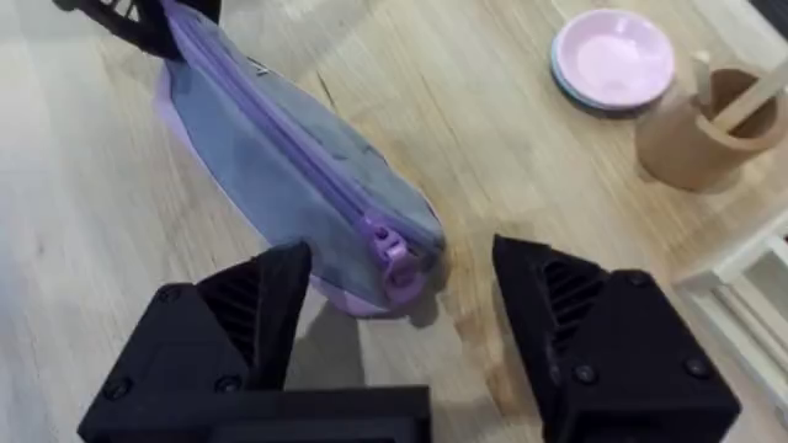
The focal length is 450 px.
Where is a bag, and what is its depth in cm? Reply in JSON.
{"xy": [299, 171], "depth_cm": 20.1}
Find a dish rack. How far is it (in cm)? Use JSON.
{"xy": [729, 294], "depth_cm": 26.3}
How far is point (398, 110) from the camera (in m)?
0.315
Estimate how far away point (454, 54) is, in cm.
32.9
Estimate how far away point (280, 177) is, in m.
0.211
